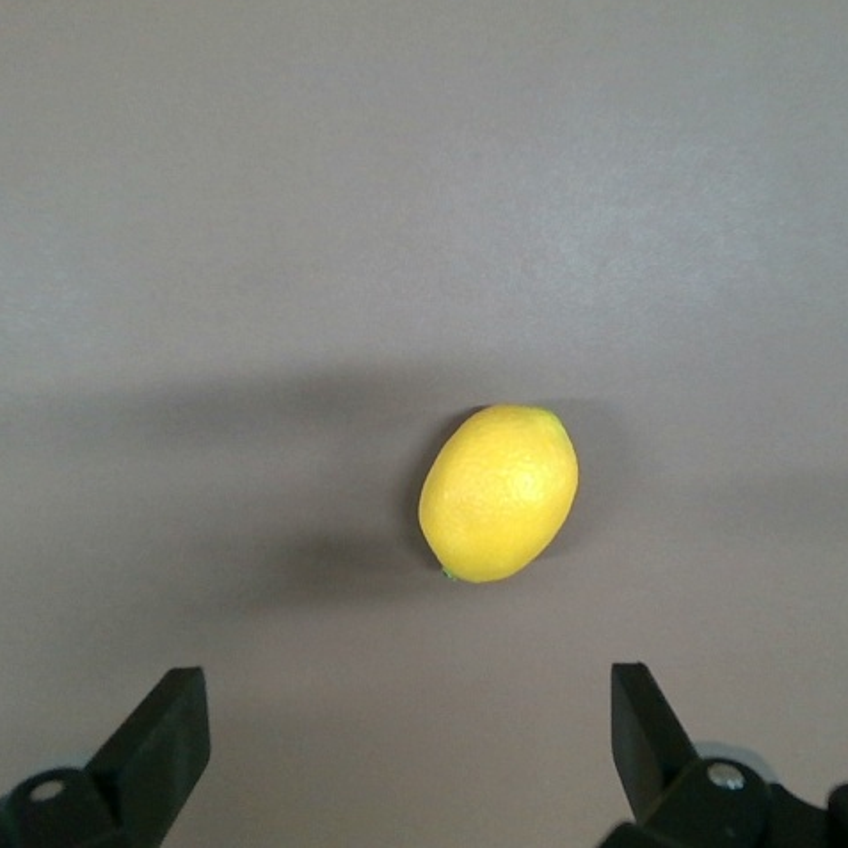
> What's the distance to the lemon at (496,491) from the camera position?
11.3 inches
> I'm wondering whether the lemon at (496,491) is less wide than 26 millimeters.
no
